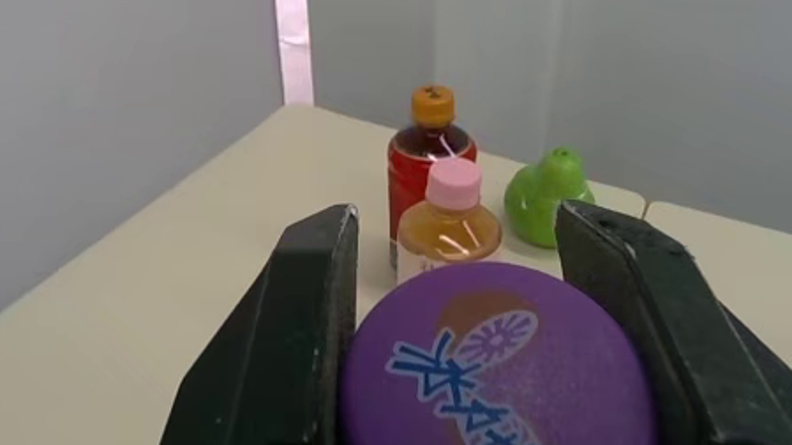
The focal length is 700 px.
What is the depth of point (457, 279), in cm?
7.7
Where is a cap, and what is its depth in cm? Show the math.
Position in the image: (496, 403)
Endpoints: (341, 422), (653, 422)
Size in the image = 653 - 341 = 312 px
Real size ≈ 2.9 cm
Depth = focal length × real size / size in the image = 700 × 2.9 / 312 = 6.5 cm
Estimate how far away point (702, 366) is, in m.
0.06
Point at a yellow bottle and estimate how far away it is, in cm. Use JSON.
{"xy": [450, 228], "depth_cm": 41.1}
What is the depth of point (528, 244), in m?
0.54
